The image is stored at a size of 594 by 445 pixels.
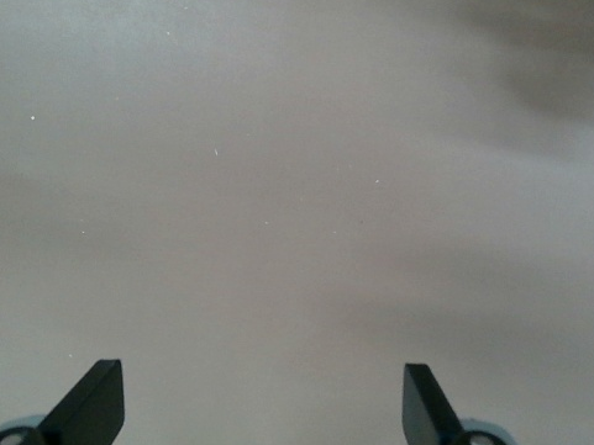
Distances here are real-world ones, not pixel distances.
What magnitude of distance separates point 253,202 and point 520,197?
31.5 cm

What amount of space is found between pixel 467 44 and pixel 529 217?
21.5 cm

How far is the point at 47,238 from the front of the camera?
0.59 meters

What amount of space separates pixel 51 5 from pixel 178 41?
150mm

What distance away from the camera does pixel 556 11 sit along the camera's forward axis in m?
0.51

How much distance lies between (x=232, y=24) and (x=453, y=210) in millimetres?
333

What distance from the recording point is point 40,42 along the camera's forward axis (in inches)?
21.16

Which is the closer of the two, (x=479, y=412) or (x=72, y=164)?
(x=72, y=164)

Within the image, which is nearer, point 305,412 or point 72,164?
point 72,164

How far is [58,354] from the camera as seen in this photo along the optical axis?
2.082 feet

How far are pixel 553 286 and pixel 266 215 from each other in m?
0.36

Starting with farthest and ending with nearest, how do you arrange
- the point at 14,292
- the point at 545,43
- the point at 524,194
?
the point at 14,292 > the point at 524,194 > the point at 545,43

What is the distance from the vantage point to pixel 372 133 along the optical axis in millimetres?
548

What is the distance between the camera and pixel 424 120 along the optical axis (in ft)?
1.78

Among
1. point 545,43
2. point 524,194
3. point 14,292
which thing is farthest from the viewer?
point 14,292

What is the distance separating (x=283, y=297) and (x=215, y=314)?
9.0cm

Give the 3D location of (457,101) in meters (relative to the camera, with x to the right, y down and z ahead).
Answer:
(0.182, -0.138, 0.535)

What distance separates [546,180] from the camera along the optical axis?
552 mm

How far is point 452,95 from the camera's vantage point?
53.3cm

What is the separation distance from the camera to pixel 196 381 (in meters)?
0.64

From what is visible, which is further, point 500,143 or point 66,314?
point 66,314

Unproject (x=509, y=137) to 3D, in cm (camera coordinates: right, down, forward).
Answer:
(24.4, -9.8, 54.2)

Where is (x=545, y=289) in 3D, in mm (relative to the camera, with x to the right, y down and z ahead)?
(304, 81, 584)
